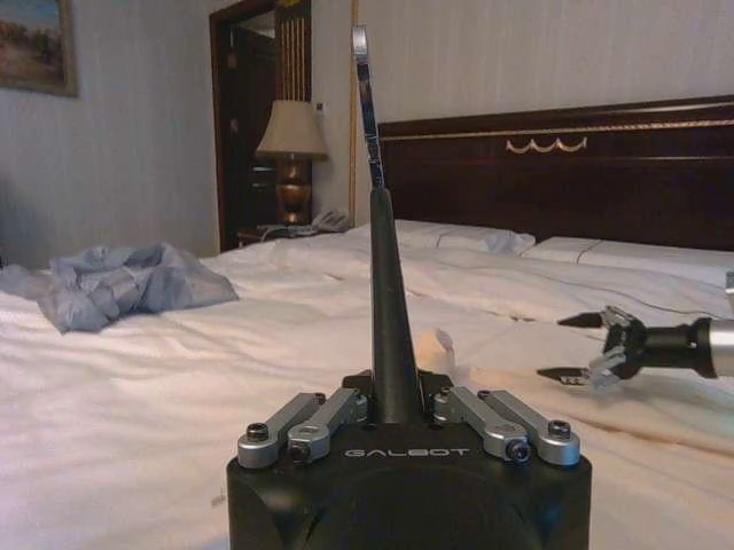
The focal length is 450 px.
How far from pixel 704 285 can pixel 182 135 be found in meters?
3.53

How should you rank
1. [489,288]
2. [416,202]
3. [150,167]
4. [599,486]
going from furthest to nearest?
[150,167] > [416,202] > [489,288] > [599,486]

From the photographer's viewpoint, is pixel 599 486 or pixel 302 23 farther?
pixel 302 23

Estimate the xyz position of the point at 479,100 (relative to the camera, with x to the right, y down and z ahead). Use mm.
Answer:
(525, -859, 2133)

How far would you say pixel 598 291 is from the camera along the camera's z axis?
102.2 cm

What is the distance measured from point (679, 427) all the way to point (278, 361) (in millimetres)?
560

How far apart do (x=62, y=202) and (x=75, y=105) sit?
0.64 metres

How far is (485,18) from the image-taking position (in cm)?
205.1

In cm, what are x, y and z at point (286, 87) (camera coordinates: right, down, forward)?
(-55.2, -128.8, 299.0)

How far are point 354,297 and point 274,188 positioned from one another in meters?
2.87

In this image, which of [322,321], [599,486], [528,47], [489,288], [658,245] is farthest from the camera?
[528,47]

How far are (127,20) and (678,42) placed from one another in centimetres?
329.4

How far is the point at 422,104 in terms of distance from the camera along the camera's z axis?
2.35 m

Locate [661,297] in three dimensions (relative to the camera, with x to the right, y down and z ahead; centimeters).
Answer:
(64.2, 3.5, 98.7)

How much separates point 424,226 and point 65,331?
5.391 feet

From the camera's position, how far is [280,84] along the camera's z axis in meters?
3.02

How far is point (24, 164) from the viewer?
2.81m

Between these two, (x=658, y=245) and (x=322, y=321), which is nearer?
(x=322, y=321)

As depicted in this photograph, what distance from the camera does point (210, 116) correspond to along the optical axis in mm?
3654

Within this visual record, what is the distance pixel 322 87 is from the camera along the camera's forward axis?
2816 mm

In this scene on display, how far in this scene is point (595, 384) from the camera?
548mm

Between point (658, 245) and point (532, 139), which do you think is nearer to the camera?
point (658, 245)

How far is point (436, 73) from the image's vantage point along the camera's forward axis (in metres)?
2.27
